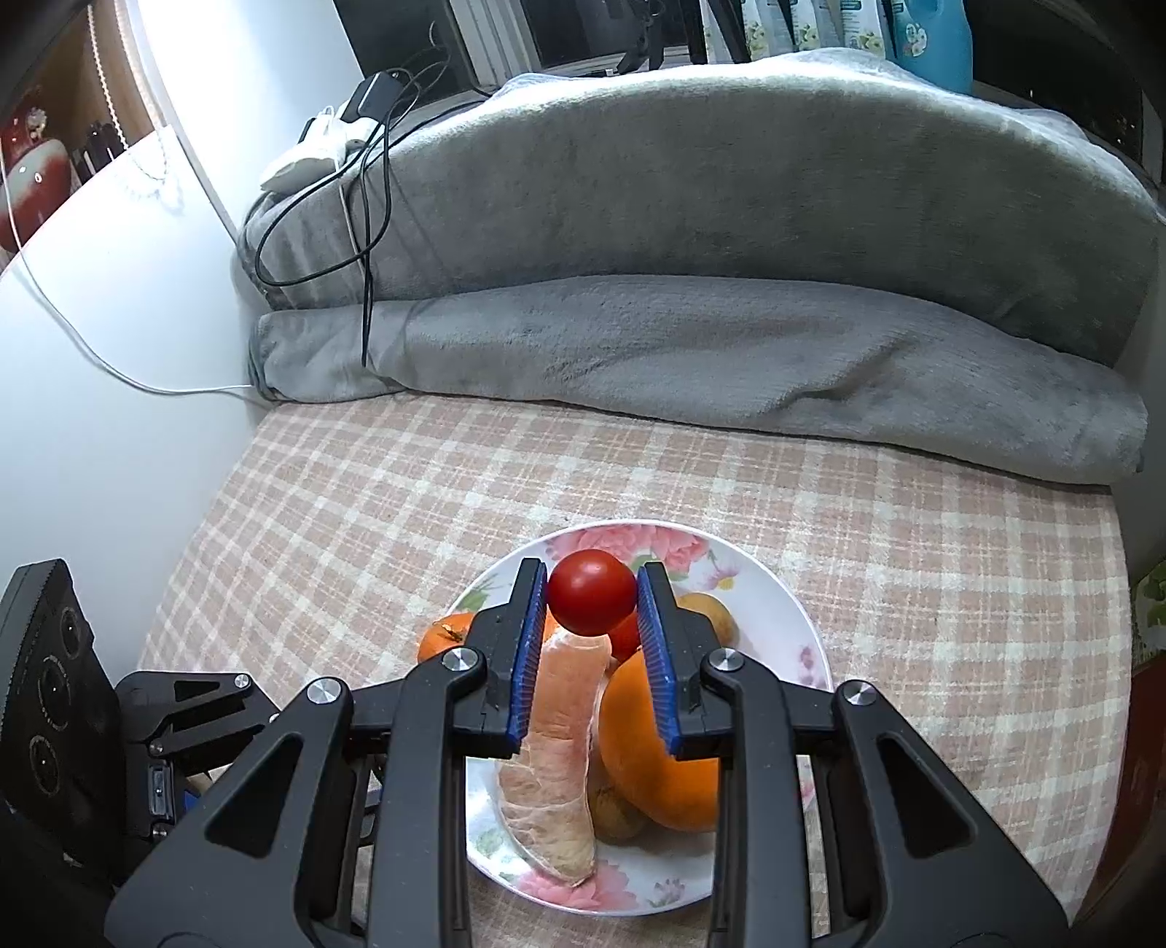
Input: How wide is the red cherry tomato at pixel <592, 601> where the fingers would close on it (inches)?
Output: approximately 1.0 in
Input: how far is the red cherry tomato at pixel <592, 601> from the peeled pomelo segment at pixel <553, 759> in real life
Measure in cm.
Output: approximately 7.8 cm
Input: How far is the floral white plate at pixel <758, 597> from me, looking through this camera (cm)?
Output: approximately 17.5 cm
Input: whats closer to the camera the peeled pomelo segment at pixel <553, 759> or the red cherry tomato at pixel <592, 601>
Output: the red cherry tomato
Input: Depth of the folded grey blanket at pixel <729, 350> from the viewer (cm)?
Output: approximately 24.9 cm
